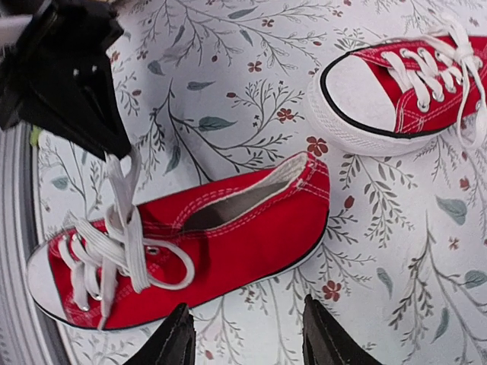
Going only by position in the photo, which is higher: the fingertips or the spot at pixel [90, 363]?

The fingertips are higher in the photo.

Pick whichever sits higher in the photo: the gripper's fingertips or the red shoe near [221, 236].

In the photo, the red shoe near [221, 236] appears higher than the gripper's fingertips.

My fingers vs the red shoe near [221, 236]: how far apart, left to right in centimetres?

Just about 1.4cm to the left.

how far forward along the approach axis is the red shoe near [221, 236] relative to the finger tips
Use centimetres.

5.4cm along the approach axis.

